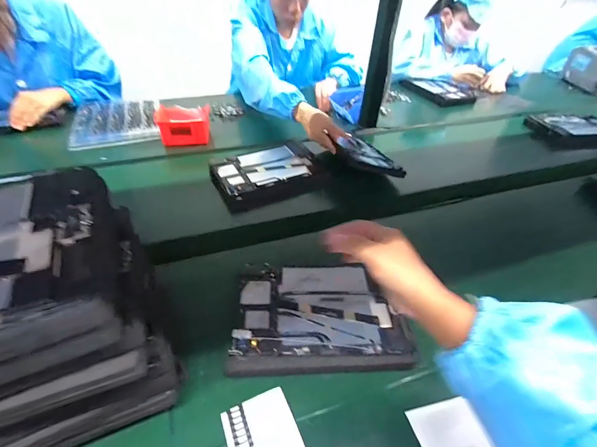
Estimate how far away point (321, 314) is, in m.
0.43
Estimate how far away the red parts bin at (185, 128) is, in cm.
81.8
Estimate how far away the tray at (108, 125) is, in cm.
87.3
